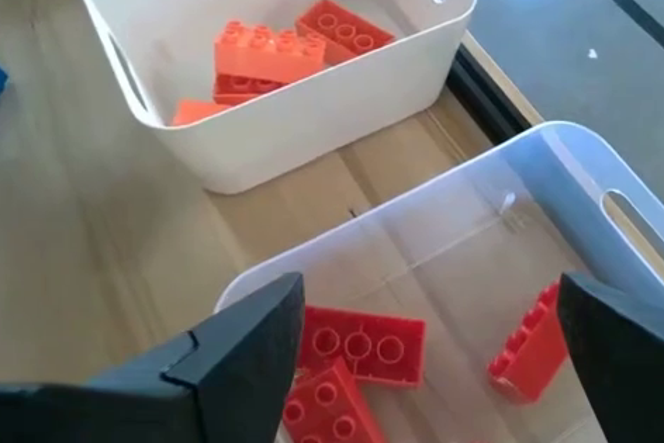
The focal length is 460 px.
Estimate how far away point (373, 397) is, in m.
0.239
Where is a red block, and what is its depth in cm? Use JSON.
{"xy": [379, 341], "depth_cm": 22.6}
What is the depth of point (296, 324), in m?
0.099
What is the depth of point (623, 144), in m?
1.373
